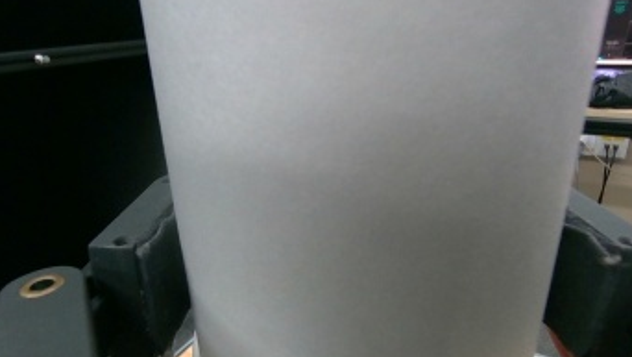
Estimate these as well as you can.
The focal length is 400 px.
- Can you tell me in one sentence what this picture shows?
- A close-up of a plain pale grey or white tapered object, possibly a paper cup, between dark gripper parts, with a dark area on the left and part of a screen and some cables on the right.
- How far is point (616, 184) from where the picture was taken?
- Approximately 1301 mm.
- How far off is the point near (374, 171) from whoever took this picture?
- Approximately 47 mm.
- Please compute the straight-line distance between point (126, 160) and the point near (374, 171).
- Approximately 1176 mm.
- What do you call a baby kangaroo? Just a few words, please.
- A joey
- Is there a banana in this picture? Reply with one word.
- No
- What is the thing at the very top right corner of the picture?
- Part of a lit screen
